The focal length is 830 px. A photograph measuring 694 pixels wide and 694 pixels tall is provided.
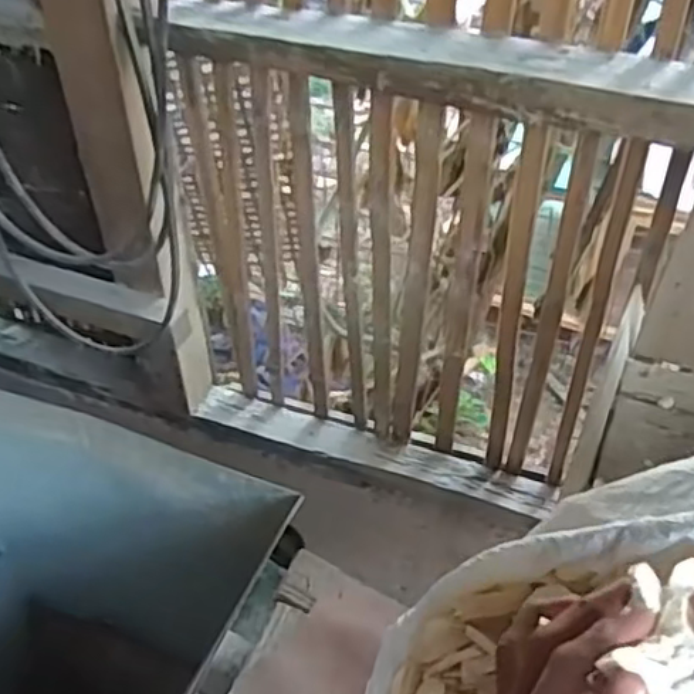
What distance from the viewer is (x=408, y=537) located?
1379 mm

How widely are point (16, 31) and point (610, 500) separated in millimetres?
942

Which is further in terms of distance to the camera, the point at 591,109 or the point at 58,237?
the point at 58,237

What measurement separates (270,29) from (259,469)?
67.5cm

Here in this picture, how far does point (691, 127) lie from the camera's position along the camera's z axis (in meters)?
0.871

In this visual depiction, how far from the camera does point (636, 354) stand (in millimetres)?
1006

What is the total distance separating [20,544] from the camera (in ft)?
1.876

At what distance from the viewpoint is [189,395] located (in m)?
1.411

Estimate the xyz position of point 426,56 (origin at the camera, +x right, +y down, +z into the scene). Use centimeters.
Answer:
(8.3, -28.7, 94.7)

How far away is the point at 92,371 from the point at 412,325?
0.592 meters

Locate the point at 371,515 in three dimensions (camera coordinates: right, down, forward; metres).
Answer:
(0.042, 0.297, 1.394)

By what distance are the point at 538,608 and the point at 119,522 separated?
263 mm

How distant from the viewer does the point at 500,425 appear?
4.329ft

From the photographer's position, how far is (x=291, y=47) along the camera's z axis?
1013mm

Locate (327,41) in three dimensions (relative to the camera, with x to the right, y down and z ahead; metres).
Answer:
(-0.021, -0.318, 1.003)

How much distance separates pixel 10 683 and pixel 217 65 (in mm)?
818

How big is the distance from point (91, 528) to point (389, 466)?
2.802 ft

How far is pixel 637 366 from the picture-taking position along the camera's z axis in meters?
0.994

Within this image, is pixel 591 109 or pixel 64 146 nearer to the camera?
pixel 591 109

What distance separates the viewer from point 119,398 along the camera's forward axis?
4.810ft
